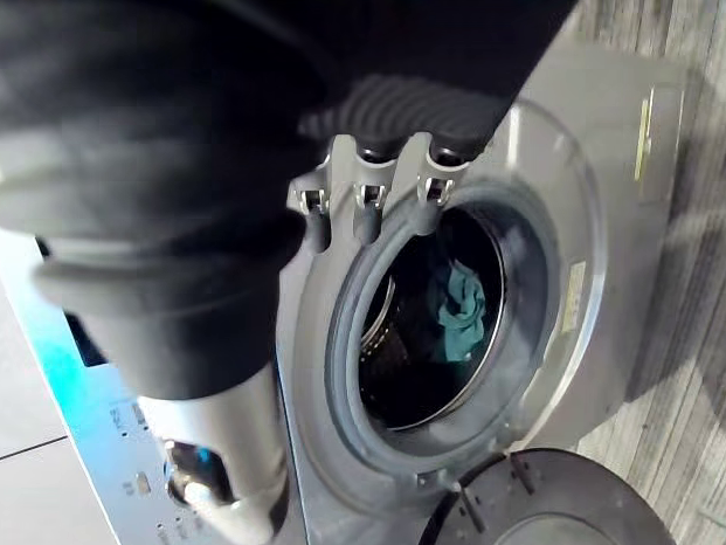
From this vantage point, how far off is pixel (476, 335) in mm? Leave out the unit.
Answer:
525
Of pixel (707, 180) and pixel (292, 310), which one is farther from the camera?
Answer:
pixel (707, 180)
How much distance separates the camera from pixel (350, 314) in mm? Leave out the unit.
Answer:
347
Measure how far pixel (476, 335) and pixel (478, 64) are from each other. [mm] Leave out the unit.
Answer:
495
